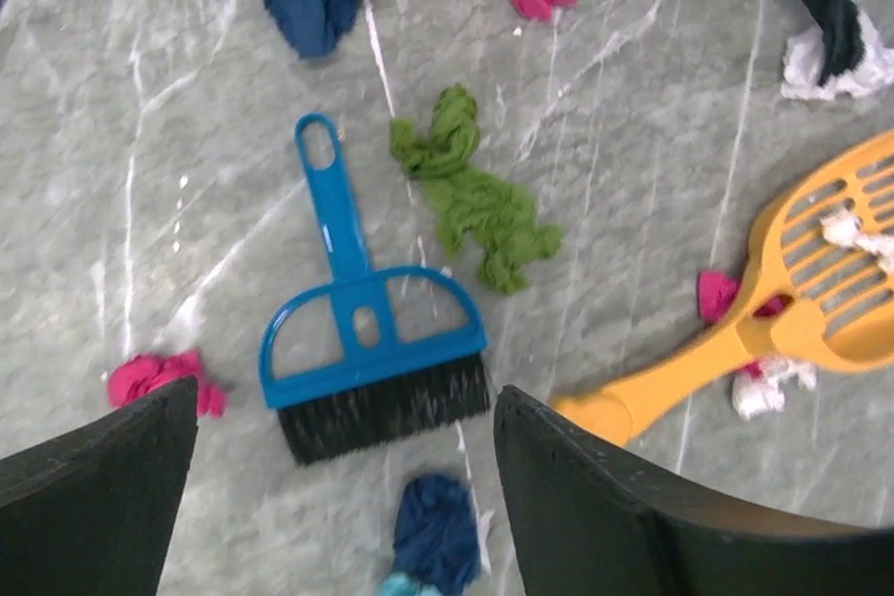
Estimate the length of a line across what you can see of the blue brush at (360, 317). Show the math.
Actual size ≈ 15.6 cm
Endpoints: (303, 117), (395, 438)
Size in the image = sqrt((395 - 303)^2 + (438 - 117)^2) = 334 px
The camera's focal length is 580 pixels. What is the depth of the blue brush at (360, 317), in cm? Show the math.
Depth = focal length * actual size / size in the image = 580 * 15.6 / 334 = 27.1 cm
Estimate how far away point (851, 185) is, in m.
0.29
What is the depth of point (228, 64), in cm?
26.0
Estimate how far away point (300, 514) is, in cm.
27.6
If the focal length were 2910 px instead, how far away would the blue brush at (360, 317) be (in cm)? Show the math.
Depth = focal length * actual size / size in the image = 2910 * 15.6 / 334 = 135.9 cm
